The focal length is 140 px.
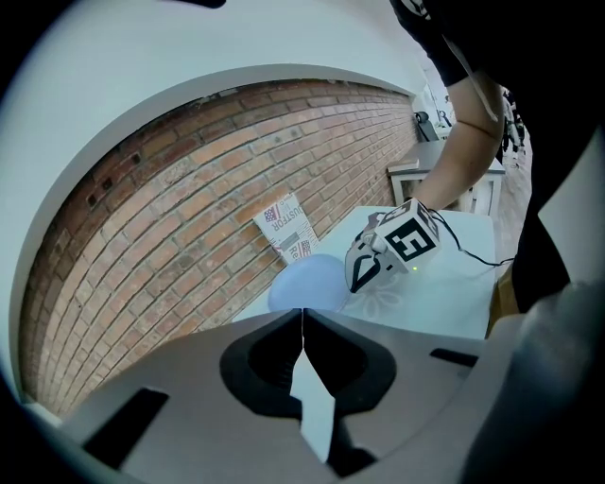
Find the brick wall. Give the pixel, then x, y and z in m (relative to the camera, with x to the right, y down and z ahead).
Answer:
(190, 190), at (-0.340, -0.138, 0.355)

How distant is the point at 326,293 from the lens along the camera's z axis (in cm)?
38.5

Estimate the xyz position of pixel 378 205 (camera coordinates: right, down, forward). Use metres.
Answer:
(0.538, -0.219, 0.939)

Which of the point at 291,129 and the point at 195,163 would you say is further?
the point at 291,129

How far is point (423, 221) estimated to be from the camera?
146mm

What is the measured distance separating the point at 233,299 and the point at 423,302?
569 millimetres

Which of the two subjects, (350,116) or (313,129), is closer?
(313,129)

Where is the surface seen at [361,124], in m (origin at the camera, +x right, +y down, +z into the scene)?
(0.378, -0.725, 0.747)

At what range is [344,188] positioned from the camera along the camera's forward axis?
71.6 cm

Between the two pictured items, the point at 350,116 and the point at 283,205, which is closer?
the point at 283,205

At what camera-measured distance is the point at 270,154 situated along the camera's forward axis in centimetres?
47.8

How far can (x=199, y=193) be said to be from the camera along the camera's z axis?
0.372 metres

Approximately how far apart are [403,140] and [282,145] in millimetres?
1504

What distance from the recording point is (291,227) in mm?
527

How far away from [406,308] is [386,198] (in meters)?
0.971

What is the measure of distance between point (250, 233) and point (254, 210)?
8.0 cm

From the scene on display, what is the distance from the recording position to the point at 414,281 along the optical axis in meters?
0.286

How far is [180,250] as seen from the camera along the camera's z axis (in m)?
0.359
